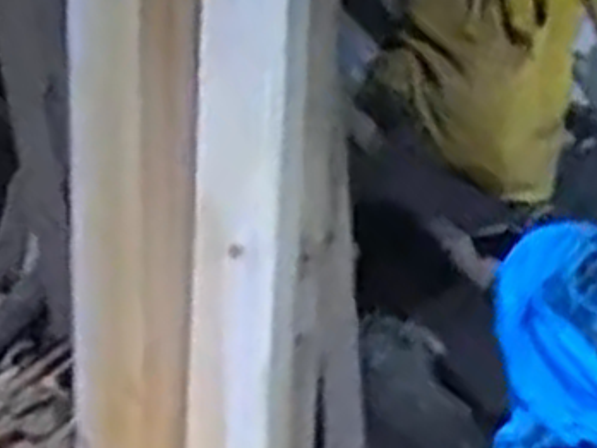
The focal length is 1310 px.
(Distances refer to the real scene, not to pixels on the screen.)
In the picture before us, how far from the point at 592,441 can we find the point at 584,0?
60.2 cm

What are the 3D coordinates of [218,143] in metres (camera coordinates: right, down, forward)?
(-0.079, -0.081, 1.380)

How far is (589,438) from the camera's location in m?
1.380

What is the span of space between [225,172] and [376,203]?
395mm

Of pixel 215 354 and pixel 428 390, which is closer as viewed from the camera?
pixel 215 354

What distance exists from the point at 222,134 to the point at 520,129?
424 mm

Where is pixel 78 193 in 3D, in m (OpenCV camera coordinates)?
(-0.248, -0.033, 1.568)

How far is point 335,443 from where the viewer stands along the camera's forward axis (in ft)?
4.855

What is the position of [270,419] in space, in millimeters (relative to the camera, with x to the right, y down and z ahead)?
(-30, 208, 1411)

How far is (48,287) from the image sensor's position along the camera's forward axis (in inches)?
88.20

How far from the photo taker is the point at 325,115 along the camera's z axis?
55.95 inches

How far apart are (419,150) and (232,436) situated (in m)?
0.467

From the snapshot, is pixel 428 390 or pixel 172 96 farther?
pixel 428 390

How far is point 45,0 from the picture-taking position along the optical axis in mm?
1879

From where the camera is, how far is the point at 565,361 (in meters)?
1.440

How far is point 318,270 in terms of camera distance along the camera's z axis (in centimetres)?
144.3

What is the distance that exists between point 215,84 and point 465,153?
38.6cm

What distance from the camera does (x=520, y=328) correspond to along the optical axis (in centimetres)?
146.1

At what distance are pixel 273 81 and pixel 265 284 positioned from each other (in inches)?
8.21

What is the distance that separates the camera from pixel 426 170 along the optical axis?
1.674 metres
